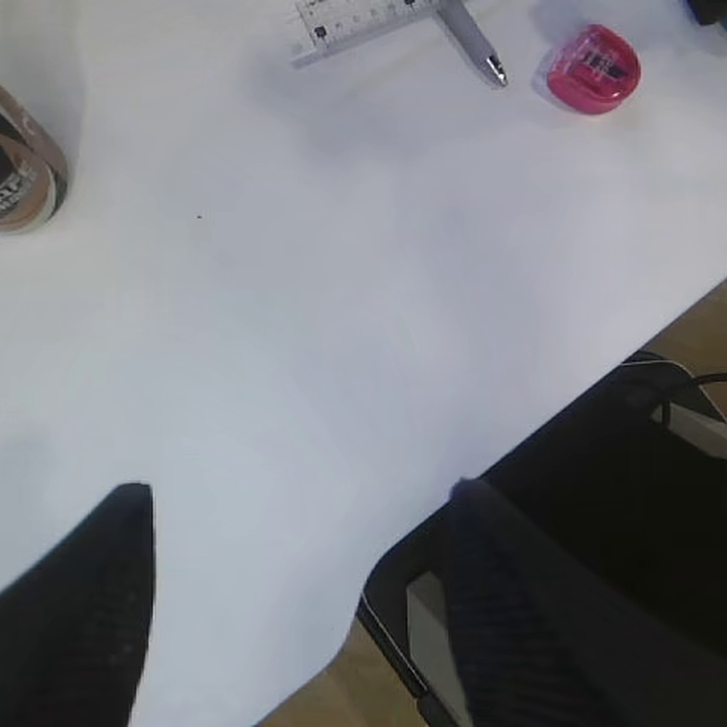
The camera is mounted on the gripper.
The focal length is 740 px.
Shift needed to aim at the ruler, excluding any forward motion?
(A) 0.019 m right, 0.085 m up
(B) 0.019 m right, 0.085 m down

A

Alignment to the pink pencil sharpener, two components please: lateral and vertical.
(A) 0.151 m left, 0.063 m down
(B) 0.151 m left, 0.063 m up
(C) 0.151 m right, 0.063 m up
(D) 0.151 m right, 0.063 m down

C

